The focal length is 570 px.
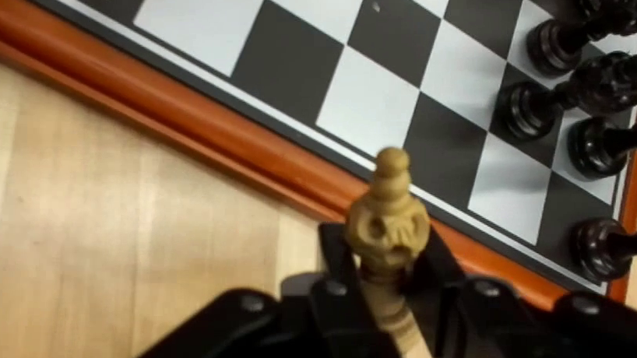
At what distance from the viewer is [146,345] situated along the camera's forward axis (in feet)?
0.68

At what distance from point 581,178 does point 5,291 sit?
257 millimetres

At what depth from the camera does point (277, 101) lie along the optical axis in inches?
8.92

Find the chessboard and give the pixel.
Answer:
(128, 85)

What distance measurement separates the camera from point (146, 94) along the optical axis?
0.676 ft

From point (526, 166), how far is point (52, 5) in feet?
0.69

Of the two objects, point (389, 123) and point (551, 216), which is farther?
point (551, 216)

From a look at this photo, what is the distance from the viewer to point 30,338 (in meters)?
0.19

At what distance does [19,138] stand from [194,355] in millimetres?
143

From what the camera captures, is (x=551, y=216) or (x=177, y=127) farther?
(x=551, y=216)

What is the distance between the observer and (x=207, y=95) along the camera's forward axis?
8.44 inches

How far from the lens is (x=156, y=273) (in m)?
0.21

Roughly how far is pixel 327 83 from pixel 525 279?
4.91 inches

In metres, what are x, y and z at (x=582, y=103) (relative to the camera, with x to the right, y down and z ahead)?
(0.106, -0.031, 0.242)

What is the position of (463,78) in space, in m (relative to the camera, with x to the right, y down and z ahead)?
(0.066, -0.046, 0.269)

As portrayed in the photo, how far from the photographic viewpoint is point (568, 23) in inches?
11.39

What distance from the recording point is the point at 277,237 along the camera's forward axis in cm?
23.7

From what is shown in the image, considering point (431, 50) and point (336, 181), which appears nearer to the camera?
point (336, 181)
